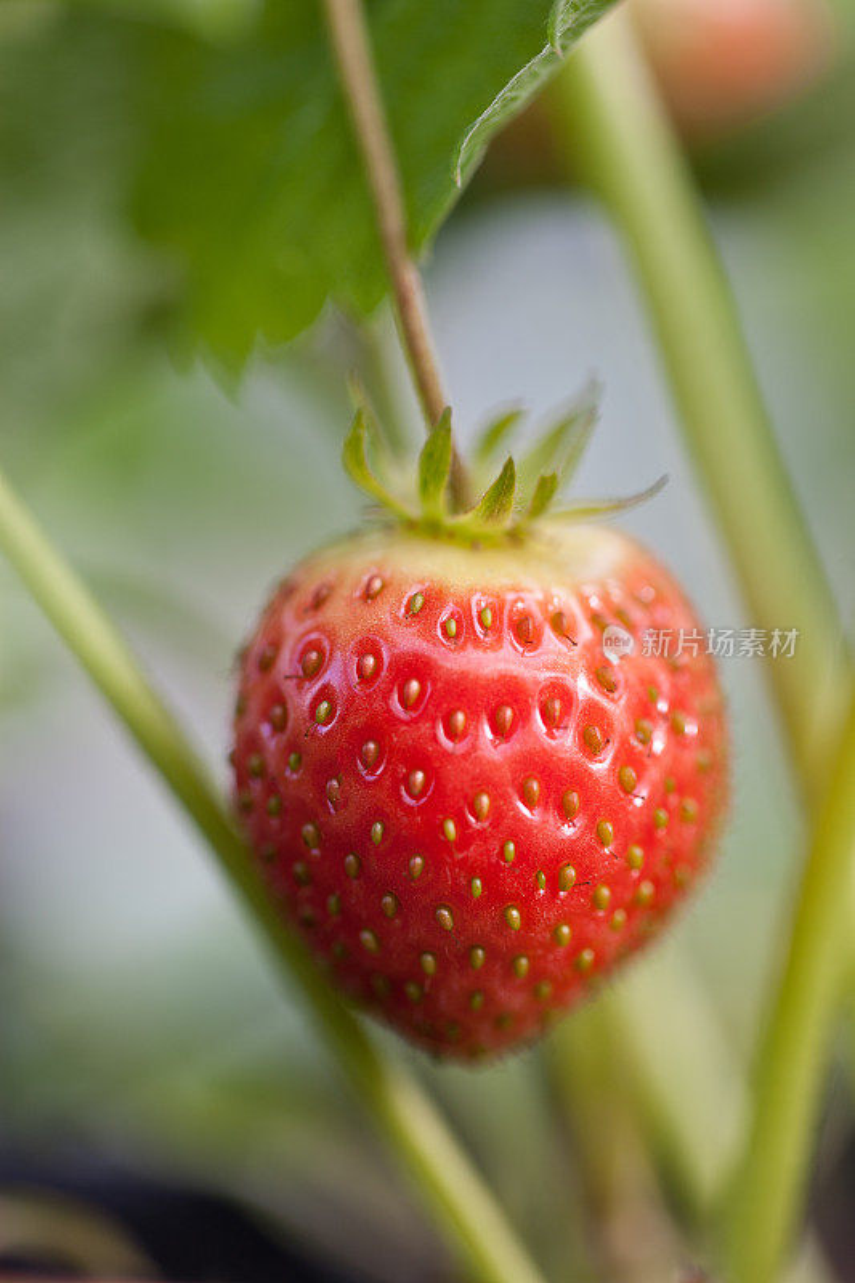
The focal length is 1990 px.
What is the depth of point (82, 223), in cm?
18.3
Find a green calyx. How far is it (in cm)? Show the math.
Location: (499, 494)
Opposite edges: (348, 475), (666, 478)
Apparent size = √((666 − 348)² + (478 − 475)²) = 318 px
Physical size ≈ 1.9 cm
Distance = focal length × physical size / apparent size = 1990 × 1.9 / 318 = 11.9 cm
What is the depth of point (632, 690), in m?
0.118
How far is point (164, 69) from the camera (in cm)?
17.3
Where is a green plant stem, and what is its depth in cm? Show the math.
Location: (711, 371)
Opposite edges: (595, 31), (820, 788)
Apparent size = √((820 − 595)² + (788 − 31)²) = 790 px
Physical size ≈ 6.2 cm
Distance = focal length × physical size / apparent size = 1990 × 6.2 / 790 = 15.6 cm
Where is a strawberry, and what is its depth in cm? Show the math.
Location: (478, 760)
Opposite edges: (478, 1054), (502, 424)
Apparent size = √((502 − 478)² + (1054 − 424)²) = 630 px
Physical size ≈ 3.7 cm
Distance = focal length × physical size / apparent size = 1990 × 3.7 / 630 = 11.7 cm
